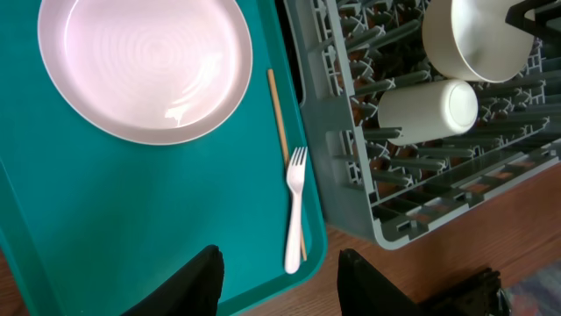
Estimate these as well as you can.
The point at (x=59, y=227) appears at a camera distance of 267 millimeters.
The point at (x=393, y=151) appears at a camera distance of 397 millimeters.
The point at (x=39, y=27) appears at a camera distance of 236 millimeters.
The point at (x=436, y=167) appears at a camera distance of 327 millimeters.
